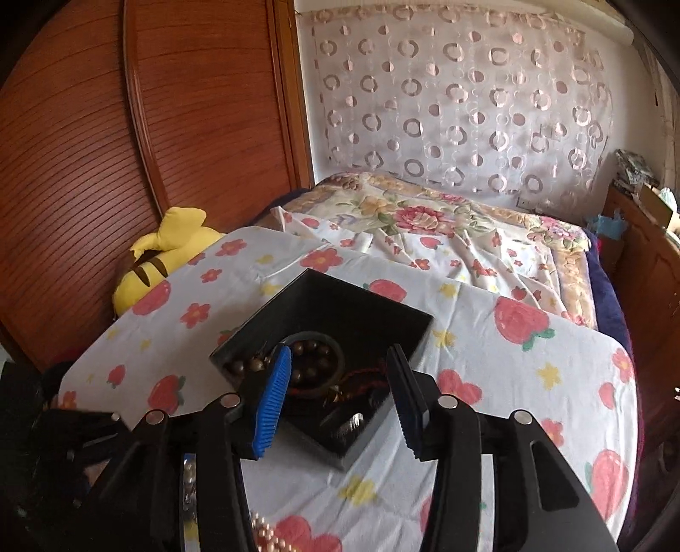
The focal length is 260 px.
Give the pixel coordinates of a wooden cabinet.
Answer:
[650, 263]

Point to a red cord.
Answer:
(361, 377)

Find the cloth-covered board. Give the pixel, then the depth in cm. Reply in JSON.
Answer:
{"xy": [531, 374], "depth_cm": 19.4}

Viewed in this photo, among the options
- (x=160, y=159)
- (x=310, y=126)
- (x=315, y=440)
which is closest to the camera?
(x=315, y=440)

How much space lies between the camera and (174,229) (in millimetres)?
576

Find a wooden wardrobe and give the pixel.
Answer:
[127, 127]

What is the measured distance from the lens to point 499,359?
215 millimetres

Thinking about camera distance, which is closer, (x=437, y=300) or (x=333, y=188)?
(x=437, y=300)

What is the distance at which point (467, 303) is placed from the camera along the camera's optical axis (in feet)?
0.90

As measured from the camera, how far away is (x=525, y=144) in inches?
49.32

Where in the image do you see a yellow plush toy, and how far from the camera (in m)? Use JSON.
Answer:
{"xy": [169, 251], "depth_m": 0.606}

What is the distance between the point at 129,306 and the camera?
488 millimetres

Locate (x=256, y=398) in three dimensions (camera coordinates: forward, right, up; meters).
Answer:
(0.080, -0.028, -0.038)

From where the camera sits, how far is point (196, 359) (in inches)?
9.74

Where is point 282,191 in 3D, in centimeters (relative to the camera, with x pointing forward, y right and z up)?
(123.0, -28.0, 47.4)

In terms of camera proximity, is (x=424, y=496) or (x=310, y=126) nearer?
(x=424, y=496)

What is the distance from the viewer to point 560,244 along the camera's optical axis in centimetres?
77.4

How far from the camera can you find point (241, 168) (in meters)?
0.96

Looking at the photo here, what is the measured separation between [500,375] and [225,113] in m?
1.12

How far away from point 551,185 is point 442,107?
96.1 cm

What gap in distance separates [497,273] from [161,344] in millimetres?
838

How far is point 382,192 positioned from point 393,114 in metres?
0.95

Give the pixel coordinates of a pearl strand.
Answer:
[267, 535]
